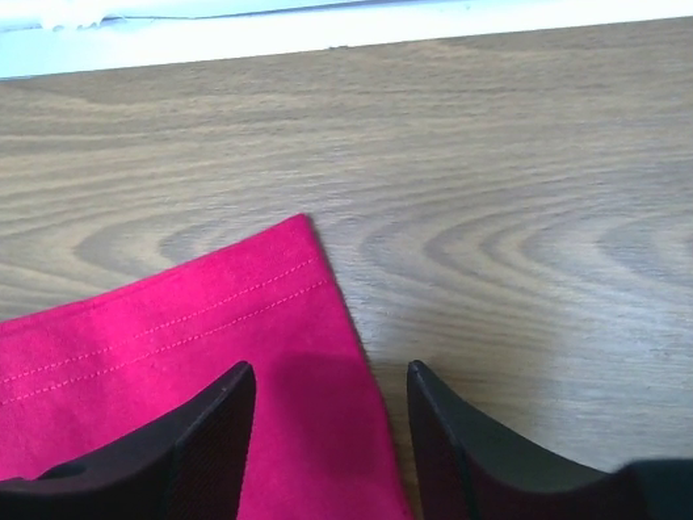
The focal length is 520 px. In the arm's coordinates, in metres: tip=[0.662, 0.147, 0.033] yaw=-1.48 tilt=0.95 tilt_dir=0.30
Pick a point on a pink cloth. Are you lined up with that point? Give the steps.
Pink cloth: at (28, 393)
Where the gripper would land if lowered vertically: (337, 370)
Error right in the image ≈ -0.104 m
Error up in the image ≈ -0.009 m
Image right, in the arm's axes = (cos(yaw), sin(yaw)) = (cos(-1.48), sin(-1.48)) = (0.091, -0.996)
Image up, in the arm's axes = (-sin(yaw), cos(yaw)) = (0.996, 0.091)
Move = error right · image right + error up · image up = -0.104 · (0.091, -0.996) + (-0.009) · (0.996, 0.091) = (-0.018, 0.103) m
New position = tip + move = (0.662, 0.147) + (-0.018, 0.103) = (0.644, 0.250) m
Distance to move = √((-0.018)² + 0.103²) = 0.105 m
Lined up (within 0.02 m)? 0.105 ≥ 0.02, so no
